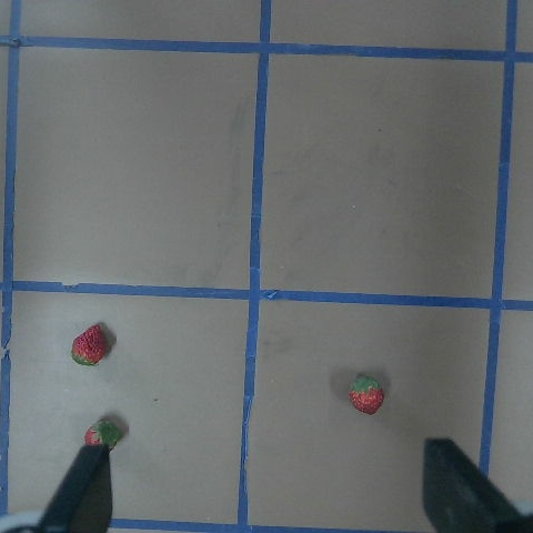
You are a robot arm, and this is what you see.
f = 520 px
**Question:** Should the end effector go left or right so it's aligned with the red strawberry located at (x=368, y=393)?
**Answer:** Right.

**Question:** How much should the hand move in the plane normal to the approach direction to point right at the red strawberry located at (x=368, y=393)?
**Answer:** 118 mm right, then 91 mm down.

